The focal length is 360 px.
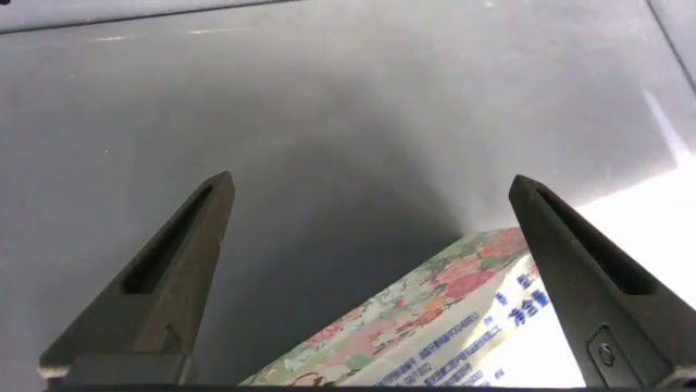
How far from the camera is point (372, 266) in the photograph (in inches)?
6.79

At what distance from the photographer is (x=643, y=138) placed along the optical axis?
0.215m

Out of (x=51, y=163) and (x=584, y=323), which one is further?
(x=51, y=163)

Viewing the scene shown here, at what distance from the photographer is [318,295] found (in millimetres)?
166

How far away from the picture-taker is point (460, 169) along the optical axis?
0.605ft

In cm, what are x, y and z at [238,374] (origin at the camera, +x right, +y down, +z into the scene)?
(-4.8, 7.5, 15.5)

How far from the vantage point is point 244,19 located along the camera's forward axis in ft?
0.588

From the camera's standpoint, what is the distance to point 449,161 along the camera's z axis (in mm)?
184

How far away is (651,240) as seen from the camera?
20.3 centimetres

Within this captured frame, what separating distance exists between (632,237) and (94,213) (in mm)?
269

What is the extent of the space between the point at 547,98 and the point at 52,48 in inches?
9.81

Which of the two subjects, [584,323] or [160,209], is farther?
[160,209]

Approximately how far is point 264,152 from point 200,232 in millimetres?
75

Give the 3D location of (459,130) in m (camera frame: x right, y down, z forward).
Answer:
(0.058, -0.038, 0.187)

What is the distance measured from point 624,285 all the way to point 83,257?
0.180m

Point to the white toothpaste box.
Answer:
[436, 316]

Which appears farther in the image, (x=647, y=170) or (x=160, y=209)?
(x=647, y=170)

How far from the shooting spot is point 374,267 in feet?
0.567
